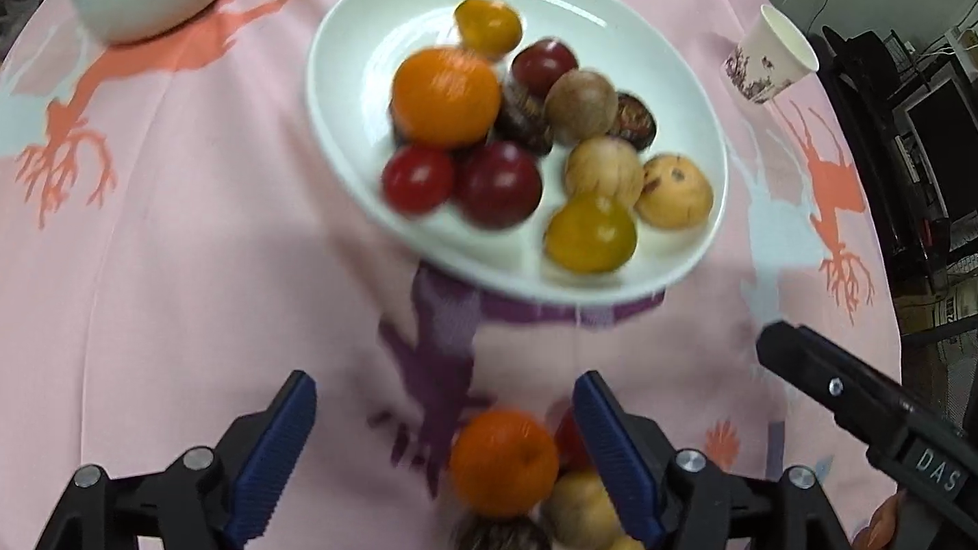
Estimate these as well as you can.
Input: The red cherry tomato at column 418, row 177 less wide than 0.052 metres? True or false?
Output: true
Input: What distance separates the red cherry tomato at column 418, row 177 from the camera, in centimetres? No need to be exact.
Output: Depth: 17 centimetres.
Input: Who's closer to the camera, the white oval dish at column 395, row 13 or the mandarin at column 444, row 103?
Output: That would be the mandarin.
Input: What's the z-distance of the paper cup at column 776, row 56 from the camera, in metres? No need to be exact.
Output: 0.23 metres, roughly.
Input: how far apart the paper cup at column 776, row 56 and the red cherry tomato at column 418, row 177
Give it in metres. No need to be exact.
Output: My estimate is 0.31 metres.
